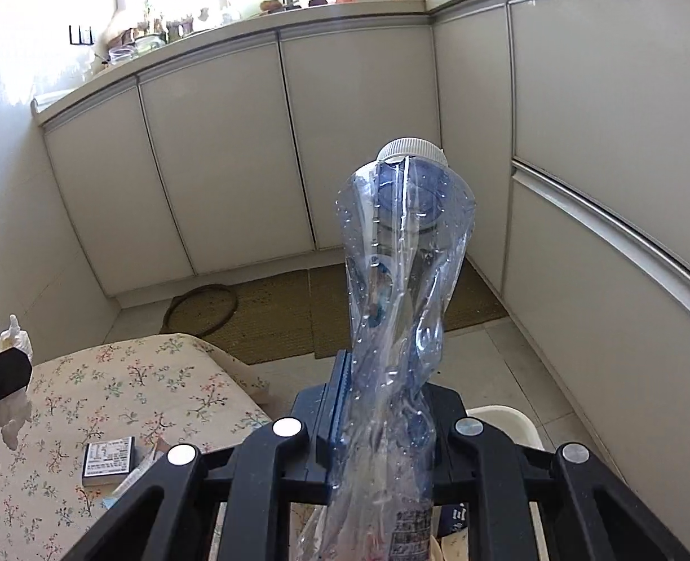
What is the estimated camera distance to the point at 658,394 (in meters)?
0.273

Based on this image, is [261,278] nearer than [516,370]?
No

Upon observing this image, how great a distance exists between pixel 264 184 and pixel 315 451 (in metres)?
0.926

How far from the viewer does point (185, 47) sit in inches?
26.35

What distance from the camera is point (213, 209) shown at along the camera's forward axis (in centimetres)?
94.0

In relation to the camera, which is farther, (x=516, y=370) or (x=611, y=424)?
(x=516, y=370)

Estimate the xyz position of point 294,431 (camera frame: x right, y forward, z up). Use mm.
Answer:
(-12, 75, -35)

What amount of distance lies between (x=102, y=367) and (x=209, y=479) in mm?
559

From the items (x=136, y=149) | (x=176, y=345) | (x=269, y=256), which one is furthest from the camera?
(x=269, y=256)

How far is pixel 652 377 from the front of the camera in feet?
0.934

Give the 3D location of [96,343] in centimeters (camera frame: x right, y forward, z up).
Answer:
(-85.0, 94.7, -21.1)

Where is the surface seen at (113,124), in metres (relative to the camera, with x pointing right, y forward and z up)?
(-0.669, 0.752, 0.431)

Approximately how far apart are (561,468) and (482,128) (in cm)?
72.2

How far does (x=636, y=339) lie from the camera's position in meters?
0.315

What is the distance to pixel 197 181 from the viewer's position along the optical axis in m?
0.888

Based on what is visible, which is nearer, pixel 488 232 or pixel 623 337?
pixel 623 337

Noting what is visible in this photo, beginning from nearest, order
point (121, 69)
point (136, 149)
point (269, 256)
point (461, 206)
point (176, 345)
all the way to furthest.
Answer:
point (461, 206) < point (176, 345) < point (121, 69) < point (136, 149) < point (269, 256)

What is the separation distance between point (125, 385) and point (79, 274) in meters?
0.757

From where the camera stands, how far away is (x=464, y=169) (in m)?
0.794

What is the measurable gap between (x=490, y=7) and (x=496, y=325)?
0.708m

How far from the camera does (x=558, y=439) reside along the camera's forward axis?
19.83 inches

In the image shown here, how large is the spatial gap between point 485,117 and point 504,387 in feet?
1.830

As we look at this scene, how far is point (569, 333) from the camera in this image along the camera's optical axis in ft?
1.560
